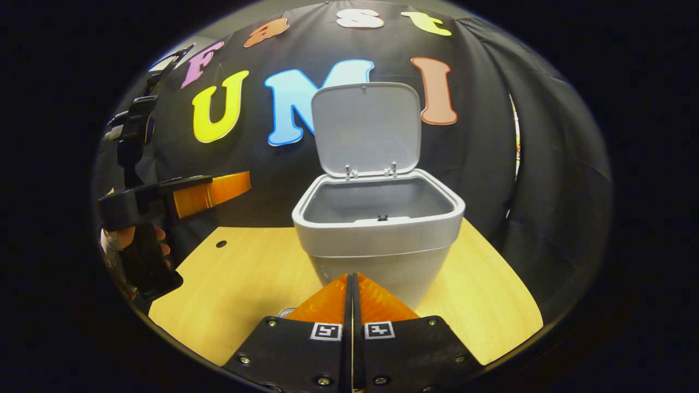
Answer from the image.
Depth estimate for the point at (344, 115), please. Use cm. 26 centimetres
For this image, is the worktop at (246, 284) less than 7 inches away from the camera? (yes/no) no
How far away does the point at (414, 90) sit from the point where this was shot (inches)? 9 inches
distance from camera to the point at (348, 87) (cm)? 23 centimetres
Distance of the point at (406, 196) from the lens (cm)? 34 centimetres
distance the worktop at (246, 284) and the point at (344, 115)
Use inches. 21 inches
